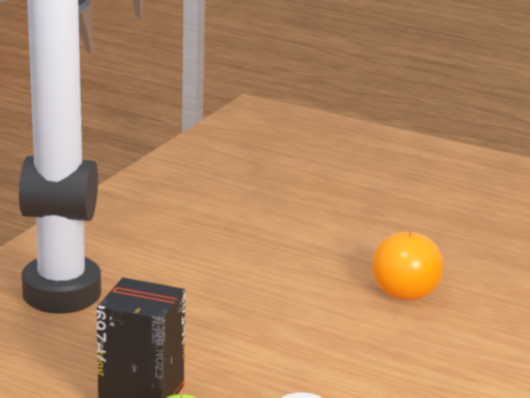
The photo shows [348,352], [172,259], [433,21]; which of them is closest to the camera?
[348,352]

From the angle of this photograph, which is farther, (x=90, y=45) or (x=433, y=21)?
(x=433, y=21)

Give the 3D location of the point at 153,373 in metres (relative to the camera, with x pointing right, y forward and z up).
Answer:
(-0.112, 1.506, -0.175)

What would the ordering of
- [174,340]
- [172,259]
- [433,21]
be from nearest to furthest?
[174,340] → [172,259] → [433,21]

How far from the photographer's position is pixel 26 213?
1682 millimetres

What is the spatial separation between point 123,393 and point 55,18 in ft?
1.307

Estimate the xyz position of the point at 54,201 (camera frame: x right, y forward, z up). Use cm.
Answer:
(-23.4, 166.3, -0.2)

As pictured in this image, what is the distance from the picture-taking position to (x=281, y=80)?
177.33 inches

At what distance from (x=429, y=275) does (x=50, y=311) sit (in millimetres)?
438

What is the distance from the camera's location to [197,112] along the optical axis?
10.941 ft

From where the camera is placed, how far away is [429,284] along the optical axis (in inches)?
68.57

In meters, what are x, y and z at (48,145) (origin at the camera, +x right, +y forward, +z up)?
(-0.238, 1.643, 0.059)

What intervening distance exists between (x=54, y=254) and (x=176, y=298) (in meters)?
0.243

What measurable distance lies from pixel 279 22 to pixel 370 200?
119.35 inches

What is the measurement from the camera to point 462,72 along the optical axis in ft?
15.150

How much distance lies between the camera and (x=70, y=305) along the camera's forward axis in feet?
5.609

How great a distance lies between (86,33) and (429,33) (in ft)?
10.325

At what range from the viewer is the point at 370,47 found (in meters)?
4.799

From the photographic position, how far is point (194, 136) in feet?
7.234

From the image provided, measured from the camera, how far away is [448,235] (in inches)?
76.19

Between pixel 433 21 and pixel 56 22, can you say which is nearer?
pixel 56 22

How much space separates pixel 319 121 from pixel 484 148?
0.255 metres

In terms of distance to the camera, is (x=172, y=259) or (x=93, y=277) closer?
(x=93, y=277)
